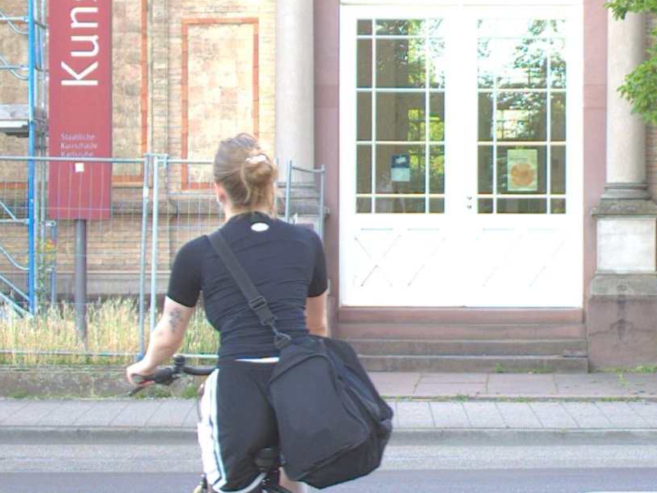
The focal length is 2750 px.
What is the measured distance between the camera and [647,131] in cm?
2905

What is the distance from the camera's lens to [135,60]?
29724mm

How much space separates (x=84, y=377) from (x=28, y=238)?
15.5 ft

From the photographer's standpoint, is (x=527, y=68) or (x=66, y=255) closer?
(x=66, y=255)

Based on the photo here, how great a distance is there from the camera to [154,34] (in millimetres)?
29808

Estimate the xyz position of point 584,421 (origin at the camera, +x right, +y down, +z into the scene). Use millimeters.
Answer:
(2189, 1482, 23374)

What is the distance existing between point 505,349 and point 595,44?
3.54m

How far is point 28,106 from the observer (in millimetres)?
29921

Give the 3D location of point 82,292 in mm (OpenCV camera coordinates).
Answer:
(-2637, 490, 29691)

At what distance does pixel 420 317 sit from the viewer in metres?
29.7

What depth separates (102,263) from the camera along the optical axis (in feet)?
86.8

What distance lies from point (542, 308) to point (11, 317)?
5689mm

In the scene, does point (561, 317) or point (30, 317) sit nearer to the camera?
point (30, 317)

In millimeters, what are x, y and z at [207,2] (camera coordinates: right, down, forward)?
(-1306, -2608, 29815)

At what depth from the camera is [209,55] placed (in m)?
29.8

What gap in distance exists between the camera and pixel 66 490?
1700cm

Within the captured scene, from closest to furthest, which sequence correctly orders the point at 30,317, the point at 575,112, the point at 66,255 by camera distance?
the point at 30,317 → the point at 66,255 → the point at 575,112

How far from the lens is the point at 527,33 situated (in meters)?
29.9

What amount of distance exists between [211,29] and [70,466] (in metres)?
11.0

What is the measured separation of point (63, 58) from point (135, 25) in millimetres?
1571

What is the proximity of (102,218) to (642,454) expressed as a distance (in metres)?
7.41

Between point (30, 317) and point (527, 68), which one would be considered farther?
point (527, 68)

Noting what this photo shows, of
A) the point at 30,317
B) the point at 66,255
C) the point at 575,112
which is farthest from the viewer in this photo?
the point at 575,112
